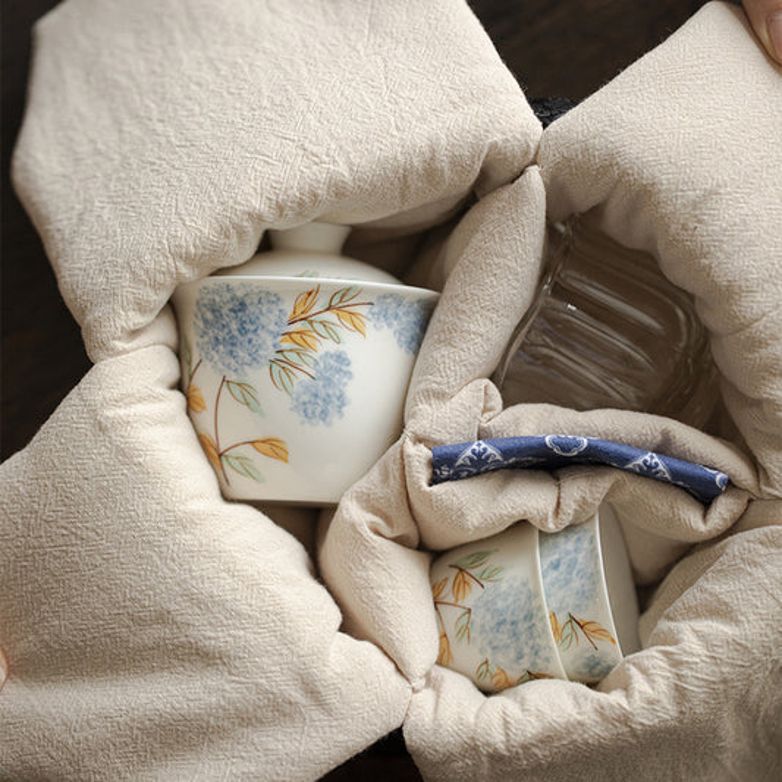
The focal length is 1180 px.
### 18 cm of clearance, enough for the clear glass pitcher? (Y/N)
Y

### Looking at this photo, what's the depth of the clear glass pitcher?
Its depth is about 44.1 cm.

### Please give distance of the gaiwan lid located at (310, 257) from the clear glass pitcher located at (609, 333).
They're about 11.6 cm apart.

